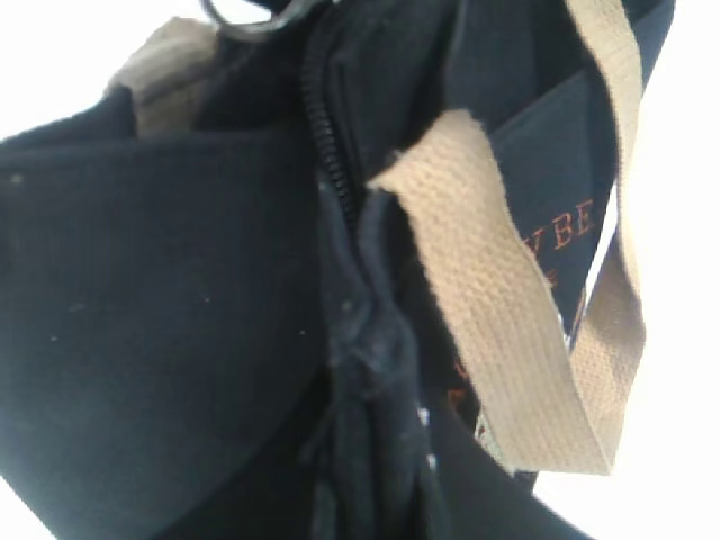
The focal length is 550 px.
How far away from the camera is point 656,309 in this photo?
0.26 meters

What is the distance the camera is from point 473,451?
83mm

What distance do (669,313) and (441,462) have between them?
0.22m

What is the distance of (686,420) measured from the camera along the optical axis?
233 mm

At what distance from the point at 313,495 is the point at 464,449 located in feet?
0.08

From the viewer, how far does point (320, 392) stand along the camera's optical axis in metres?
0.10

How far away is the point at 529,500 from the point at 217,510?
3.9 cm

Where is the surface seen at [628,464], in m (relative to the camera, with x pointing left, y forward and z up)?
(-0.107, 0.224, -0.084)

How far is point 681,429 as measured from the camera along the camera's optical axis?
231 mm

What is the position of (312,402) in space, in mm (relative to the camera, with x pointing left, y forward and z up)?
(9, 96, -26)

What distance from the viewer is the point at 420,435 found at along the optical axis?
0.283 ft

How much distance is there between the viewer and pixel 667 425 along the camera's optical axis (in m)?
0.23

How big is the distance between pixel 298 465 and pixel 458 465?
23 millimetres

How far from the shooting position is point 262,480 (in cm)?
7.4

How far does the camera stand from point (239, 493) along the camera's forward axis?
0.07 meters

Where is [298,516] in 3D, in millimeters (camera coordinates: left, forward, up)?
(8, 65, -31)
